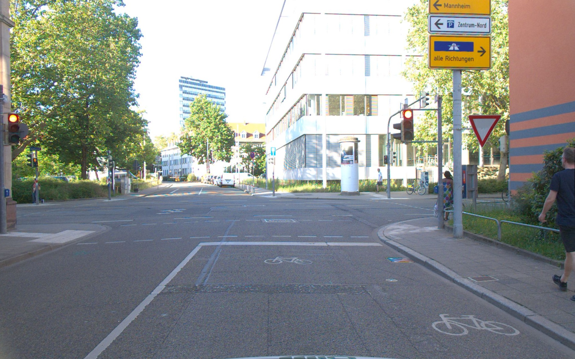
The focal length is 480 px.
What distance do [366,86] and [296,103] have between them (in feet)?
29.2

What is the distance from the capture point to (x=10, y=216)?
14.2 m

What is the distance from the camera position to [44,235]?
1363cm

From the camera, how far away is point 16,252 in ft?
33.8

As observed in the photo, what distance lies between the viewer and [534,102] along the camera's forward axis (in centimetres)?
1601

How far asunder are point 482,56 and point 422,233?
4.40 metres

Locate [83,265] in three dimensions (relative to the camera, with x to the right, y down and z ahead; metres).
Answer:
(-3.91, 1.60, 9.08)

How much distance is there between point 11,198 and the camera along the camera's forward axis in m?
14.5

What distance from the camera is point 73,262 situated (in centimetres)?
957

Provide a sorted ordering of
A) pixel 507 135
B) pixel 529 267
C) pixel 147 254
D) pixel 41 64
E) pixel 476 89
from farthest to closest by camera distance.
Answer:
1. pixel 476 89
2. pixel 41 64
3. pixel 507 135
4. pixel 147 254
5. pixel 529 267

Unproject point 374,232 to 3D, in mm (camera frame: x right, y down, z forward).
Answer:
(2298, 1499, 13523)

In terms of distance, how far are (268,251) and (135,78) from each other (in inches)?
1145

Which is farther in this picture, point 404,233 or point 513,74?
point 513,74

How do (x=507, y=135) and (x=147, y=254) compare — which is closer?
(x=147, y=254)

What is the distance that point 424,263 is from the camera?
359 inches

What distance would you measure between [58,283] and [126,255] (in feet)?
7.61

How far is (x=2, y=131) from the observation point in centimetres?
1352

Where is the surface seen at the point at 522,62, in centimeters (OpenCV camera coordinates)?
(790, -373, 1661)

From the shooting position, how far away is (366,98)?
4810cm

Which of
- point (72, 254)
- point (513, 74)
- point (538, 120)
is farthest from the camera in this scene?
point (513, 74)

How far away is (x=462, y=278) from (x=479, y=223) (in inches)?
185

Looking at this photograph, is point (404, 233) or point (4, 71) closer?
point (404, 233)

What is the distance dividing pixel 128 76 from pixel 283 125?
1291 inches
